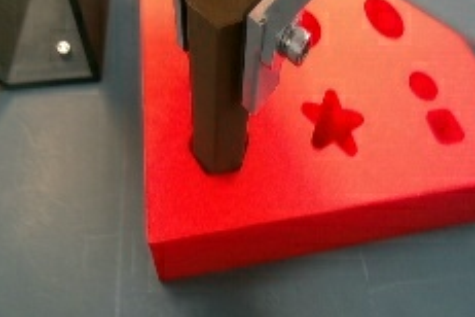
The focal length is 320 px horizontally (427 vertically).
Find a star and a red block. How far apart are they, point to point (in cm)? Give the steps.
Star: at (338, 124), depth ~ 19.3 cm
Red block: at (375, 136), depth ~ 19.0 cm
Offset in the image plane ~ 2.2 cm
Depth offset = 19.3 - 19.0 = 0.3 cm
Straight-line distance = sqrt(offset in the image plane**2 + depth offset**2) = sqrt(2.2**2 + 0.3**2) = 2.2 cm
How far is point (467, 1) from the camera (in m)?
0.057
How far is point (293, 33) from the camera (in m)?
0.111
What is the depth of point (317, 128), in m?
0.192
